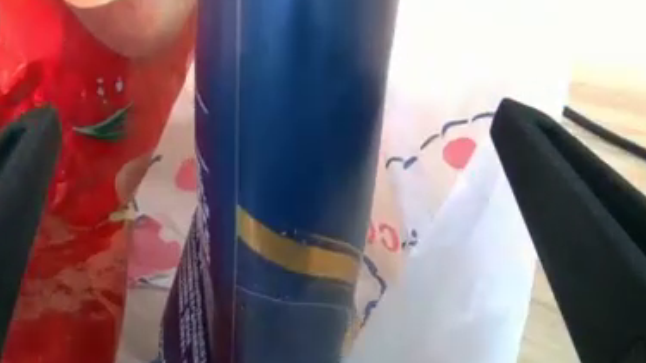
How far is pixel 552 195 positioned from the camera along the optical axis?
10.8cm

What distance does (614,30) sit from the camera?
0.400 meters

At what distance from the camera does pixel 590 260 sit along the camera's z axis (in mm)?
97

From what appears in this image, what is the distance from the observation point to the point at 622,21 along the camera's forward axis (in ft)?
1.357

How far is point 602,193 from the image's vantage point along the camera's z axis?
10.2cm

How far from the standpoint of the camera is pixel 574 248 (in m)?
0.102

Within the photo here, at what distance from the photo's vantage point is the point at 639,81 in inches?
13.86

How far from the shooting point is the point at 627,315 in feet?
0.291

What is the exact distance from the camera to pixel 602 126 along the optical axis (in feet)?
1.023
